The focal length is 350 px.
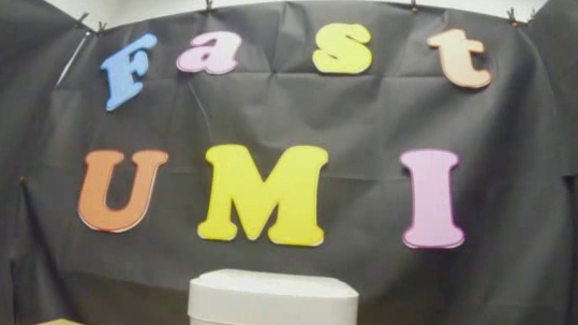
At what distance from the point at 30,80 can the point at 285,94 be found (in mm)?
991

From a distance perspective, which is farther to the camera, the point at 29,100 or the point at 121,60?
the point at 121,60

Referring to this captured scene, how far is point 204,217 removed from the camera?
92.7 cm

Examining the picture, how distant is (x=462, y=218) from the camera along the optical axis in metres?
0.80

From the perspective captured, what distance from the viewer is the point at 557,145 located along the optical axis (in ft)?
2.59

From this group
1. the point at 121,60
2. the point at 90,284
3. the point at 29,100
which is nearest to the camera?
the point at 90,284

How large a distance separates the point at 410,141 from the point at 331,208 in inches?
12.21

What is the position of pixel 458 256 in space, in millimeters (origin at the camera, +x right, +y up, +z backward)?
(443, -260, -780)

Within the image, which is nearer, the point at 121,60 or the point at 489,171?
the point at 489,171

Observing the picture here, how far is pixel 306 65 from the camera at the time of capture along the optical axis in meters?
1.08

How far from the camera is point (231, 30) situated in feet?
3.95

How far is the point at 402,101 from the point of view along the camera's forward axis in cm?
97.0

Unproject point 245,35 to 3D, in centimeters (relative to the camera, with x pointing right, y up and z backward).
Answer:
(-16.0, 53.8, -118.0)

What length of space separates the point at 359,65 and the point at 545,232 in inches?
31.12

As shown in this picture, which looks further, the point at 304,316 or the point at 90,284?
the point at 90,284

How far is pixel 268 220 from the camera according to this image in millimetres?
901

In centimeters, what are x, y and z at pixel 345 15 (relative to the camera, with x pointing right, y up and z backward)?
(19.7, 62.7, -114.5)

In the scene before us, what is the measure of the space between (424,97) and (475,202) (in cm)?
37.9

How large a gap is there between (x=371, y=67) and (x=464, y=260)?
2.331ft

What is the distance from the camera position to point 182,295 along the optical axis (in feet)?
2.75

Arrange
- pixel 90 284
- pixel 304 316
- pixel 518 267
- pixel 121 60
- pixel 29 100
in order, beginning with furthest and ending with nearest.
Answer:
1. pixel 121 60
2. pixel 29 100
3. pixel 90 284
4. pixel 518 267
5. pixel 304 316

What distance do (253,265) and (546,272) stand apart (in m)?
0.81

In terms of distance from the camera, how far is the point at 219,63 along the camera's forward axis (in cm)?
113.4
